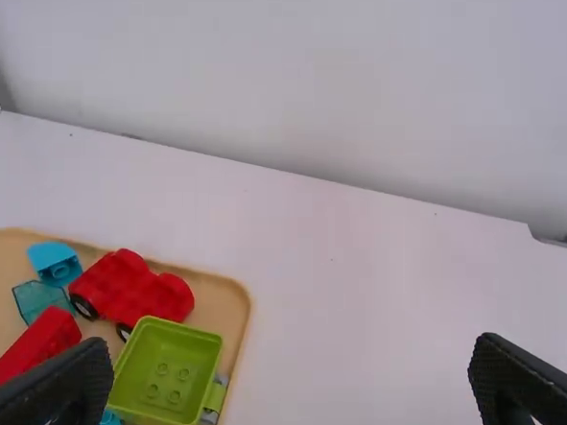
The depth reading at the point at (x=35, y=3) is 43.5 cm.
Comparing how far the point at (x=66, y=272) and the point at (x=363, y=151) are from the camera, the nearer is the point at (x=66, y=272).
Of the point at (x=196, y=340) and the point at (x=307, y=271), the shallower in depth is the point at (x=196, y=340).
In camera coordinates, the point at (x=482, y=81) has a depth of 39.5 cm.
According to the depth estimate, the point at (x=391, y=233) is 43.5 cm from the camera.
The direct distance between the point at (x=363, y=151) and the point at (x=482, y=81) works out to 15.1 cm.
